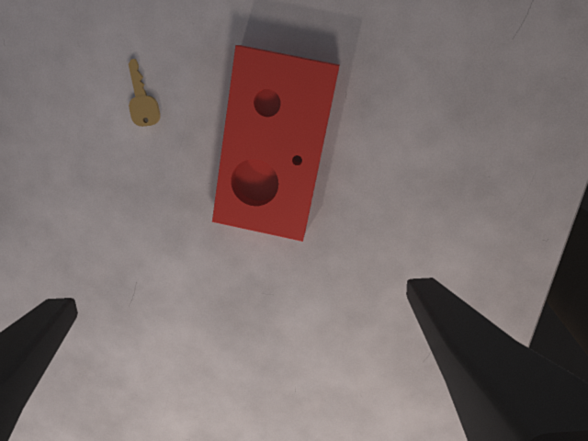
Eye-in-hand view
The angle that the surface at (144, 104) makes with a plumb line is 90°.
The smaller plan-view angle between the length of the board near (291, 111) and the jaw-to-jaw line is 77°.
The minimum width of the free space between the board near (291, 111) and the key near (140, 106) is 2 in.
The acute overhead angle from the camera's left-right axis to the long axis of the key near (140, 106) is 83°.
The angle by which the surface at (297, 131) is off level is 0°.
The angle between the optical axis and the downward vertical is 20°.
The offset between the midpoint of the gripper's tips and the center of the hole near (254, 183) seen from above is 2 in.
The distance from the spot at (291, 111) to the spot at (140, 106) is 4 in.
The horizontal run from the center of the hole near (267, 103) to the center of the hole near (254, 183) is 2 in.
